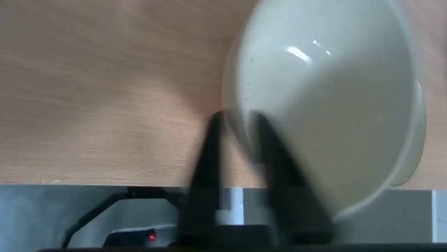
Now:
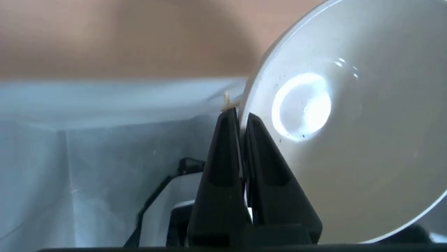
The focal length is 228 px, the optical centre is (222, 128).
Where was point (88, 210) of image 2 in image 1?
[6, 214]
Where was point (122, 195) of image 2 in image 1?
[56, 203]
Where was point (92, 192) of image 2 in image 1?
[18, 195]
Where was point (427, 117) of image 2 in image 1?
out of view
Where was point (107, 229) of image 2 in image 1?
[26, 239]
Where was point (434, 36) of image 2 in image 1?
out of view
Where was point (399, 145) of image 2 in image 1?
out of view
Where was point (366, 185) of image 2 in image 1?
out of view
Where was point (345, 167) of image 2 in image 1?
out of view
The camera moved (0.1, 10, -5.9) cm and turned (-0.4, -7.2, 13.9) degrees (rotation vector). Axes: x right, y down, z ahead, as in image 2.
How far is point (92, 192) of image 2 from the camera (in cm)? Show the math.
Same point in image 1: (18, 195)
Lens distortion: small
With the camera's turn undone = (18, 195) rotated by (0.4, 7.2, -13.9) degrees = (84, 227)
Parallax in y = 227 - 192 = 35 px
Pixels from centre = 227 - 128 = 99 px
Depth = (focal length × move down - pixels from centre × move ahead) / parallax = (228 × 10 - 99 × (-5.9)) / 35 = (2280 - (-584.1)) / 35 = 2864.1 / 35 = 81.8 cm
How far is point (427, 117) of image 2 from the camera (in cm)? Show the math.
Same point in image 1: out of view, so can't triangulate
Depth ≈ 14.9 cm
